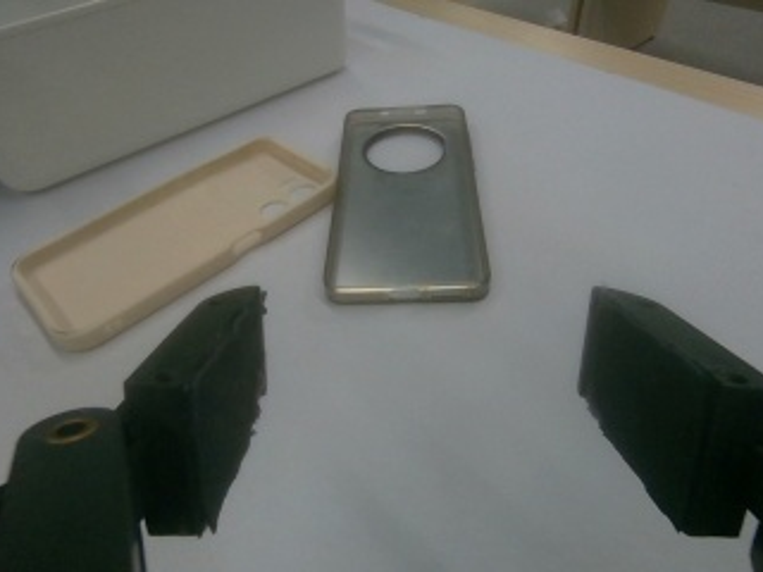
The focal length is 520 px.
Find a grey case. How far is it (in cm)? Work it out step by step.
Position in the image: (411, 215)
Endpoints: (335, 206), (478, 202)
Size in pixels = √((478 − 335)² + (206 − 202)²) = 143 px
Physical size ≈ 7.9 cm
Distance from the camera = focal length × physical size / size in pixels = 520 × 7.9 / 143 = 28.7 cm
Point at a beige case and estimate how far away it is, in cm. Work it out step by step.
Position in the image: (160, 239)
Endpoints: (34, 314), (322, 164)
Size in pixels = √((322 − 34)² + (314 − 164)²) = 325 px
Physical size ≈ 17.0 cm
Distance from the camera = focal length × physical size / size in pixels = 520 × 17.0 / 325 = 27.2 cm
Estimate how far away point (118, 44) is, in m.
0.305
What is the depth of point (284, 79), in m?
0.388
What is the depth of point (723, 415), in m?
0.066
